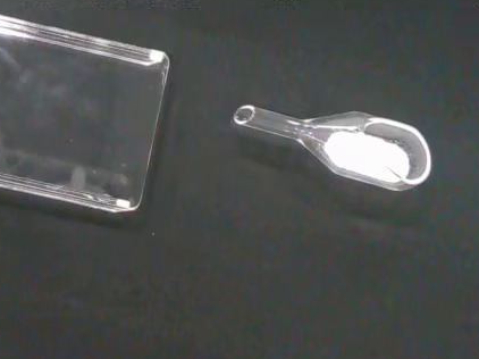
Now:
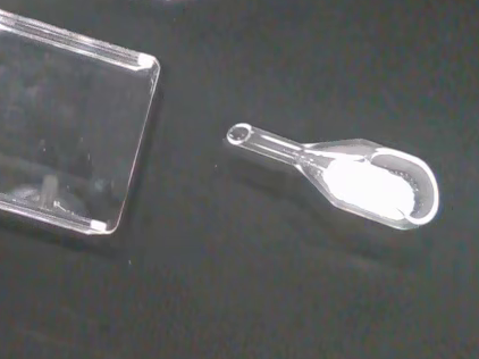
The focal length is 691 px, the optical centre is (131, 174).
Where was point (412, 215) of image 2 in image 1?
[408, 177]
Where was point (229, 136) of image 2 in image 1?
[236, 118]
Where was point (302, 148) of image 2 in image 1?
[302, 123]
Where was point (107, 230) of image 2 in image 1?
[131, 206]
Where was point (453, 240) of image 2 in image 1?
[447, 198]
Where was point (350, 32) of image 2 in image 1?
[341, 17]
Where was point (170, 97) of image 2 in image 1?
[180, 87]
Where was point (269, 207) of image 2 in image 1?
[276, 179]
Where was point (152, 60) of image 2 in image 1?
[162, 55]
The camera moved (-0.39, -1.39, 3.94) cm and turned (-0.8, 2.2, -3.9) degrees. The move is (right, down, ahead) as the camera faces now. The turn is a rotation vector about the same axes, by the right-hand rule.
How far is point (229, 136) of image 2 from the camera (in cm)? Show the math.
Same point in image 1: (236, 118)
Lens distortion: small
Without the rotation = (236, 118) rotated by (0.8, -2.2, 3.9) degrees = (213, 115)
Parallax in y = 115 - 136 = -21 px
Pixels from centre = 115 - 174 = -59 px
Depth = (focal length · move down - pixels from centre · move ahead) / parallax = (691 · (-1.39) - (-59) · 3.94) / (-21) = (-960.49 - (-232.46)) / (-21) = -728.03 / (-21) = 34.7 cm
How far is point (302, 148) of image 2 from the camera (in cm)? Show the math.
Same point in image 1: (302, 123)
Lens distortion: small
Without the rotation = (302, 123) rotated by (0.8, -2.2, 3.9) degrees = (278, 125)
Parallax in x = 278 - 302 = -24 px
Pixels from centre = 278 - 131 = 147 px
Depth = (focal length · move right - pixels from centre · move ahead) / parallax = (691 · (-0.39) - 147 · 3.94) / (-24) = (-269.49 - 579.18) / (-24) = -848.67 / (-24) = 35.4 cm
